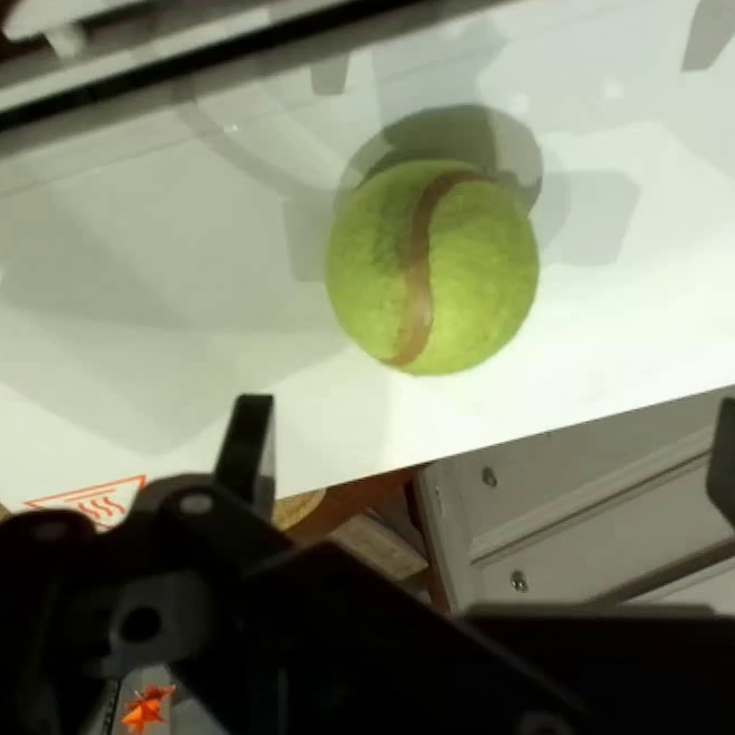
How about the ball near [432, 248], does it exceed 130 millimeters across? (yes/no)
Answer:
no
